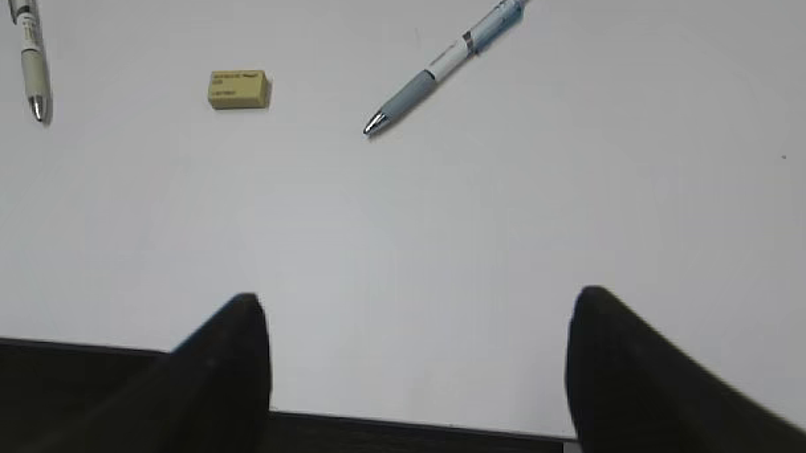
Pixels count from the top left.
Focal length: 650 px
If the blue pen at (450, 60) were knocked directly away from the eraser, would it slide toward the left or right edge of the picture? Right.
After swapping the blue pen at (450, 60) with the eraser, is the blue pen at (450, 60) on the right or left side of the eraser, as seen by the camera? Left.
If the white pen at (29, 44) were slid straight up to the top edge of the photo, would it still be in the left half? Yes.
